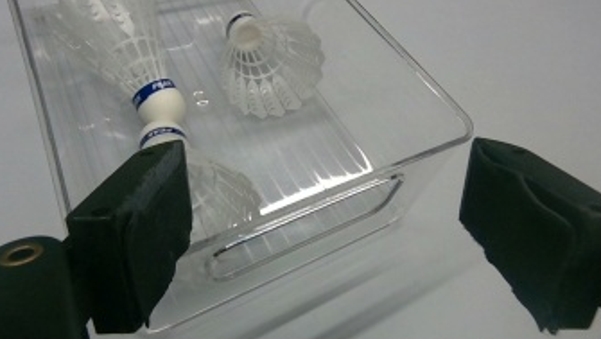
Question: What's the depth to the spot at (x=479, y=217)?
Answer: Looks like 96 millimeters.

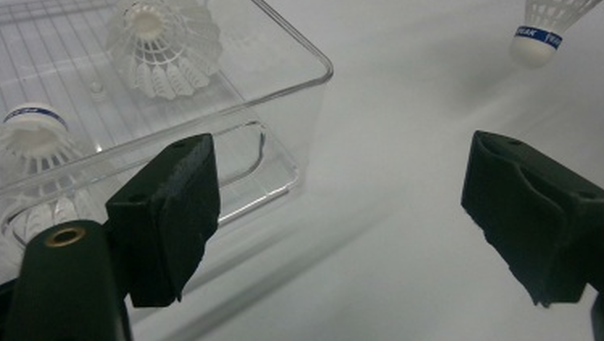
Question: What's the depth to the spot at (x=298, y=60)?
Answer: Looks like 276 millimeters.

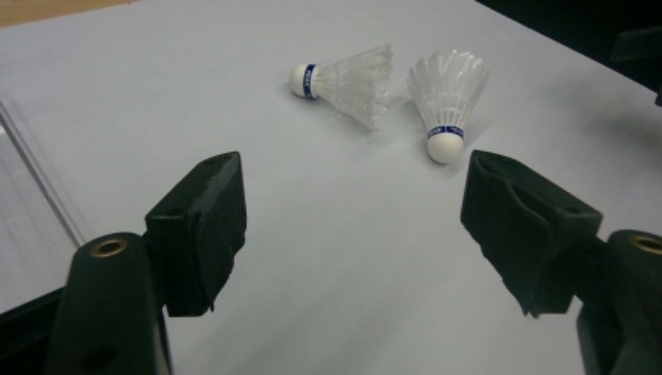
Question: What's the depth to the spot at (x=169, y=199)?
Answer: Looks like 79 millimeters.

